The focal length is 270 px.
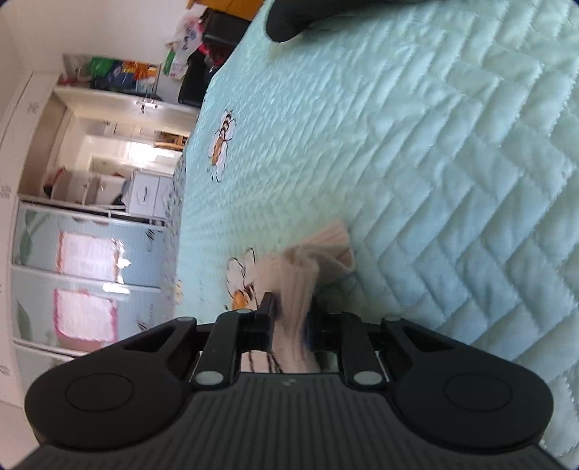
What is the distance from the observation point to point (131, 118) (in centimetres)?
240.8

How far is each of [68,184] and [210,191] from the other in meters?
2.56

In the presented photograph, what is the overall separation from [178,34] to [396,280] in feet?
6.99

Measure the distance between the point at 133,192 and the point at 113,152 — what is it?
4.884 ft

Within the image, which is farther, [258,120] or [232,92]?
[232,92]

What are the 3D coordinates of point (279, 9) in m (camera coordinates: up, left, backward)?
(0.205, 0.011, -0.179)

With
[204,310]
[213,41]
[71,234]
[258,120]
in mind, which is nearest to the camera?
[258,120]

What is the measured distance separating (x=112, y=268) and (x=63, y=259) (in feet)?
1.63

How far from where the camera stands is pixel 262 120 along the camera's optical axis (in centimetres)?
28.0

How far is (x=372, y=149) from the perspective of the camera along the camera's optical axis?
128mm

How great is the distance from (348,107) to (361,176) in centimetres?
5.1

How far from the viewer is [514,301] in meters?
0.06

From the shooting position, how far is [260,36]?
1.174 feet

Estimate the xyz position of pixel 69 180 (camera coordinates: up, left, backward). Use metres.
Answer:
(0.569, 2.220, -1.995)

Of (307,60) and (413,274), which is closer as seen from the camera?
(413,274)

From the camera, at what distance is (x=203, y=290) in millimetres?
425

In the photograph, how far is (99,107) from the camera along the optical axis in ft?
6.79

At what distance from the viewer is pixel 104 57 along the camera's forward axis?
157.8cm

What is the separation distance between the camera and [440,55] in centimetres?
8.9

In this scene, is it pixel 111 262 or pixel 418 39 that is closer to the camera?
pixel 418 39

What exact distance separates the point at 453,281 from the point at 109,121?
355.3 cm

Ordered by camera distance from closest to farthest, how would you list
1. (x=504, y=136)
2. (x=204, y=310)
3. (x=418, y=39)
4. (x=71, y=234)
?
(x=504, y=136)
(x=418, y=39)
(x=204, y=310)
(x=71, y=234)

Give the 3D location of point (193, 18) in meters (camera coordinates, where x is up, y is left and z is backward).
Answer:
(1.466, 0.651, -1.274)
